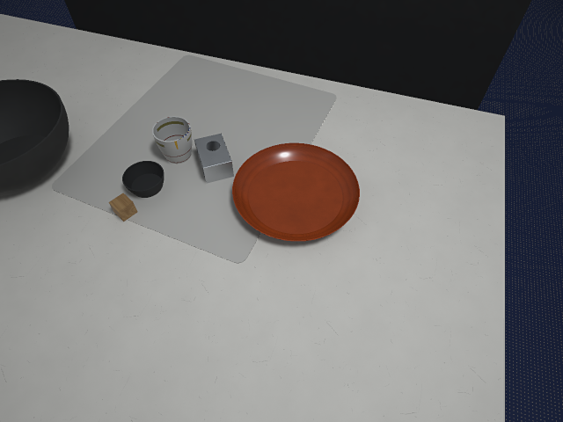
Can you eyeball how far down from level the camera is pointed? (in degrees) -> 53 deg
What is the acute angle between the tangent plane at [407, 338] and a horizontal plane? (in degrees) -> 0 deg
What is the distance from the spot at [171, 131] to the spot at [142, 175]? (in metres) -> 0.08 m
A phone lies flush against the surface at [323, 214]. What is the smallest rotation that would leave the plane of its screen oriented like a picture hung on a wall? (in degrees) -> 90 deg
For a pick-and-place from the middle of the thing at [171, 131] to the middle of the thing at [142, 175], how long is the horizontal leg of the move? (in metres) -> 0.07 m
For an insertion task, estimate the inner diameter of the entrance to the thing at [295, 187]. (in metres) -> 0.17 m
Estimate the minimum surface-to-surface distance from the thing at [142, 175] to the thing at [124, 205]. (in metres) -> 0.01 m
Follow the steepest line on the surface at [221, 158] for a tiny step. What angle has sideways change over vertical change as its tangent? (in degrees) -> 88 deg
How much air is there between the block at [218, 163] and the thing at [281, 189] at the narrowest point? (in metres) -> 0.01 m
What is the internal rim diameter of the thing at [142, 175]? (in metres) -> 0.05 m
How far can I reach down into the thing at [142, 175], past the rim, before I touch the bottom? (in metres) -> 0.02 m
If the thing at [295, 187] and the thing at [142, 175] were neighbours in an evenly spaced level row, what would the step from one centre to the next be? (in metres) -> 0.22 m
